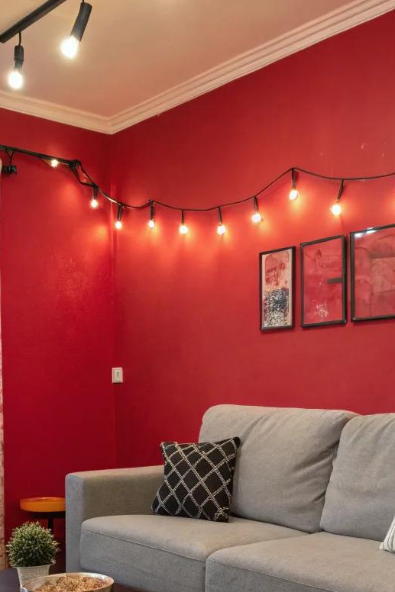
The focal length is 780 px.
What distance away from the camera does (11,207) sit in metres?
4.62

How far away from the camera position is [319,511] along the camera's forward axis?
3.07 meters

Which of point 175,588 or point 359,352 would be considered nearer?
point 175,588

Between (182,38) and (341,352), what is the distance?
67.7 inches

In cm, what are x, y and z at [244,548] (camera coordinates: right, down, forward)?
(16, 87, 257)

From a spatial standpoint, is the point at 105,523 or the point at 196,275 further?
the point at 196,275

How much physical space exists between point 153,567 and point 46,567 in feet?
2.42

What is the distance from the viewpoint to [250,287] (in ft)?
13.4

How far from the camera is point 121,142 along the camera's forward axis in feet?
16.7

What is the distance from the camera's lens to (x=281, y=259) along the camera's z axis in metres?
3.90

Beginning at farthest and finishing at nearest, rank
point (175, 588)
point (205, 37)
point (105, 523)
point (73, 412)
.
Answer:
point (73, 412) → point (205, 37) → point (105, 523) → point (175, 588)

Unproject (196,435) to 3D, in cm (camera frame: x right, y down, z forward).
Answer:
(0, 79, 430)

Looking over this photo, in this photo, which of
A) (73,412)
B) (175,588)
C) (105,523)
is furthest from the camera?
(73,412)

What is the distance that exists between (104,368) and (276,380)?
1.42 metres

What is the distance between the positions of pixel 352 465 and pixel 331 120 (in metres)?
1.66

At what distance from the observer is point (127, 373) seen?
15.8 feet

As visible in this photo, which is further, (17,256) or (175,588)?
(17,256)

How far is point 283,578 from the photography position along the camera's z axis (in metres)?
2.27

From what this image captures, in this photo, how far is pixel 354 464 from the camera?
2.97 m

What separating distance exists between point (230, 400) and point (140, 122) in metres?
1.87

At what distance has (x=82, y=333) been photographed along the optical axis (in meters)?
4.82

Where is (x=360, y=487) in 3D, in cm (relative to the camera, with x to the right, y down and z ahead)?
(62, 73, 288)

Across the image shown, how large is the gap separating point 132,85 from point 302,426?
2.29m
